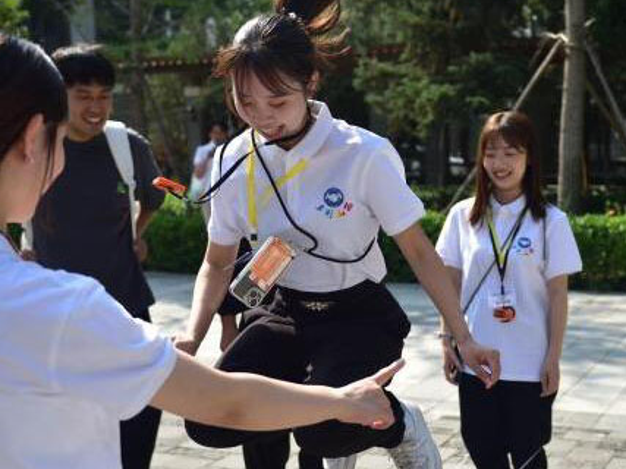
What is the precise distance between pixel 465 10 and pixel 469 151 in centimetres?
711

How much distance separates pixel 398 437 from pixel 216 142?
1384cm

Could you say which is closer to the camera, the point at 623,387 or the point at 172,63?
the point at 623,387

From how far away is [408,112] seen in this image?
1668 cm

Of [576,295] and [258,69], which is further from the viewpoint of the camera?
[576,295]

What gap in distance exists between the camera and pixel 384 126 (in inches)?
965

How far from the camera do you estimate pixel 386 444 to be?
3191mm

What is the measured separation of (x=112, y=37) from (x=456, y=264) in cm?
2380

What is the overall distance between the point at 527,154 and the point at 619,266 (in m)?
7.41

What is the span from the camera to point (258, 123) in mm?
3108

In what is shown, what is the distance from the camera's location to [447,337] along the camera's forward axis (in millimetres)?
3854

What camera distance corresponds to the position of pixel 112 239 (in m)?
3.94

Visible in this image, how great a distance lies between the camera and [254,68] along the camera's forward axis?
9.72 ft

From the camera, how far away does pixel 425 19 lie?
54.6 feet

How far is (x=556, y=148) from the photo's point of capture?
21813 mm

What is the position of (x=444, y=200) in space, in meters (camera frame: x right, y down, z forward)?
(2.02, -0.53, 16.74)

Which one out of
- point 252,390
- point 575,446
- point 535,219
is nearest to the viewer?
point 252,390

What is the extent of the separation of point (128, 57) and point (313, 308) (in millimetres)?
14339

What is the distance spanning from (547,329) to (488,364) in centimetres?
45

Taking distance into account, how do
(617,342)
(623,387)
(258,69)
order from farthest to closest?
1. (617,342)
2. (623,387)
3. (258,69)

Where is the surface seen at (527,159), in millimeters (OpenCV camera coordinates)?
(758, -268, 3886)

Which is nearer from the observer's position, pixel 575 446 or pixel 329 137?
pixel 329 137

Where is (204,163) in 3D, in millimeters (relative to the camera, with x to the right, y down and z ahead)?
(-1555, -1019, 15568)
